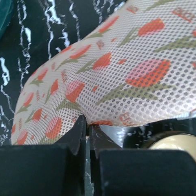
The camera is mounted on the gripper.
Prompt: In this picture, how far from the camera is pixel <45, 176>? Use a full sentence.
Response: Seen from the camera, pixel <45, 176> lies at a depth of 1.2 in.

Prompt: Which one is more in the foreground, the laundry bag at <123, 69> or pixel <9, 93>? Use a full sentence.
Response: Looking at the laundry bag at <123, 69> and pixel <9, 93>, the camera sits closer to the laundry bag at <123, 69>.

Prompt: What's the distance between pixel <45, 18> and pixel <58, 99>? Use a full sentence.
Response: A string stretched from pixel <45, 18> to pixel <58, 99> would measure 8.5 in.

